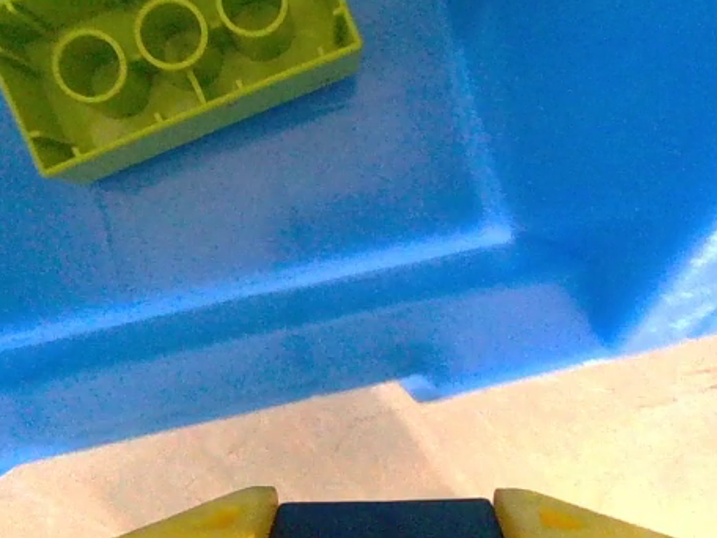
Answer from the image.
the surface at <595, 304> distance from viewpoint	8.7cm.
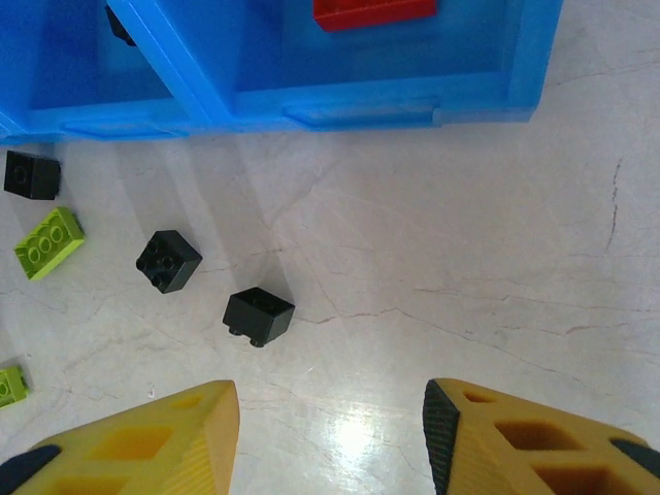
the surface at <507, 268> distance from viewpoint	21.9cm.
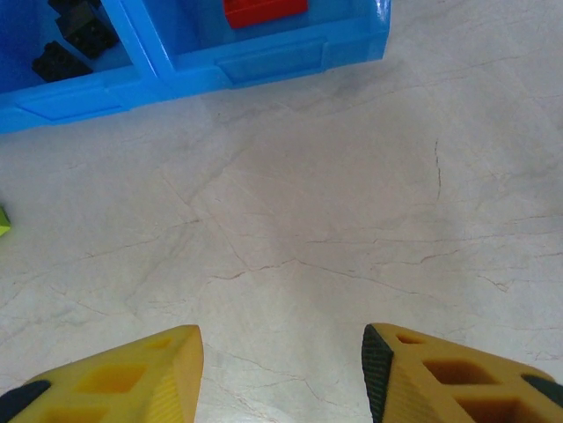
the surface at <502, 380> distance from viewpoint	6.1cm.
